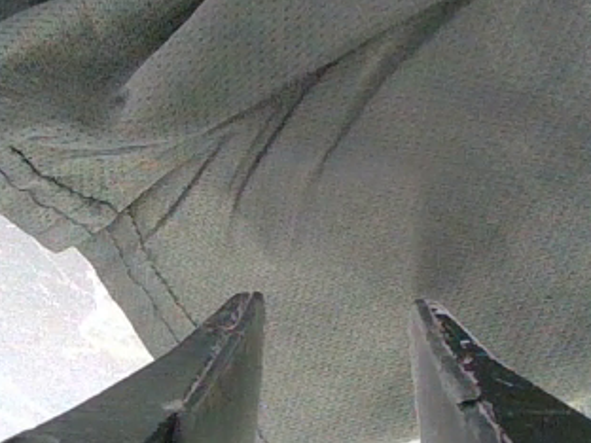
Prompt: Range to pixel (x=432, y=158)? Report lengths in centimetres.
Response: around 13.3 centimetres

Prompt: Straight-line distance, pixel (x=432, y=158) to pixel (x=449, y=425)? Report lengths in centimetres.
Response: around 5.5 centimetres

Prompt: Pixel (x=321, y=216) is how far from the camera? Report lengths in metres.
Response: around 0.150 metres

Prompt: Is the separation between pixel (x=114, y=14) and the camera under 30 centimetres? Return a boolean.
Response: true

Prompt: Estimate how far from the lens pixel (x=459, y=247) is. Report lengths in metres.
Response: around 0.145 metres

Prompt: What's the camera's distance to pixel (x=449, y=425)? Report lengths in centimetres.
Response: around 9.5 centimetres

